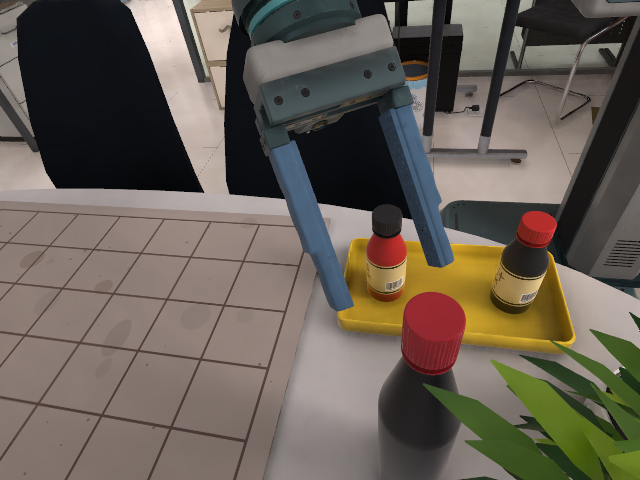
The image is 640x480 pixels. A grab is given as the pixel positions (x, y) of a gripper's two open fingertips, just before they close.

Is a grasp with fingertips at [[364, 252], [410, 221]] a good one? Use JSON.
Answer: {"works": true}

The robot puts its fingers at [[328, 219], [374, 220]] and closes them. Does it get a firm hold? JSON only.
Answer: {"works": false, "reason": "finger_hits_object"}

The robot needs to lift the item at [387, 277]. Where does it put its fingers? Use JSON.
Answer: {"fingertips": [[361, 238], [410, 239]]}

